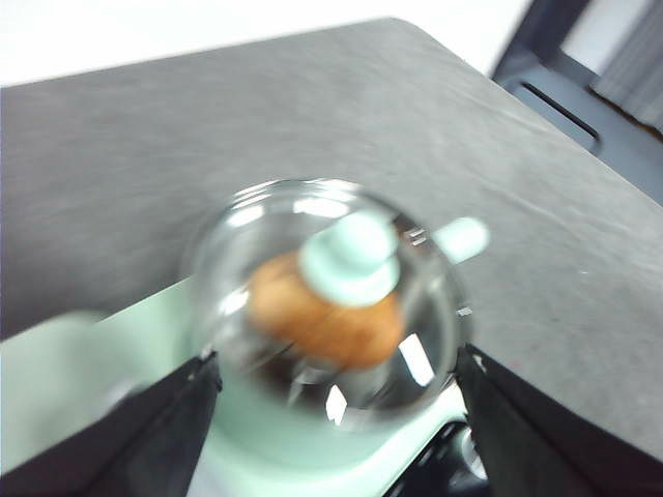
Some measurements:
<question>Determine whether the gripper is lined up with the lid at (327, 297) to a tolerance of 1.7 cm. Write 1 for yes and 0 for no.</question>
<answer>0</answer>
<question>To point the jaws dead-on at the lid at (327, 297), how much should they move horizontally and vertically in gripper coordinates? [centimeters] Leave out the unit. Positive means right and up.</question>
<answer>(-0.7, -3.5)</answer>
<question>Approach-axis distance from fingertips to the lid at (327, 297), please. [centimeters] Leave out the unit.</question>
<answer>10.9</answer>
